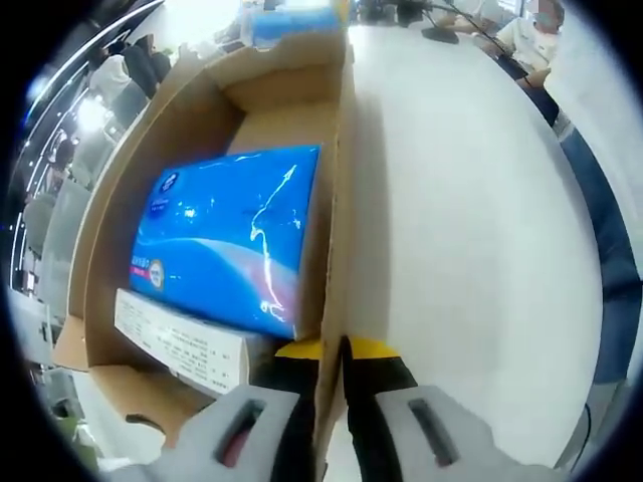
How far is the surface at (255, 320) from me, looking through this camera? Roughly is fine. Reply in plain English.
Roughly 8 cm from the viewpoint.
Tell me how far into the scene the surface at (410, 140) sits, measured from the camera. Roughly is fine. Reply in plain English.
The surface at (410, 140) sits about 17 cm away.
Can you tell how far the surface at (286, 243) is from the camera? Roughly is fine. Reply in plain English.
Around 8 cm.
The surface at (261, 260) closer than 6 cm to the lens? Write 1 for yes and 0 for no.
0
Between the surface at (410, 140) and the surface at (255, 320), what's the distance? Roughly is fine. Reply in plain English.
My estimate is 19 cm.
Give the 3D distance separating the surface at (476, 275) and the surface at (286, 243). Roughly is fine. Reply in plain English.
roughly 13 cm
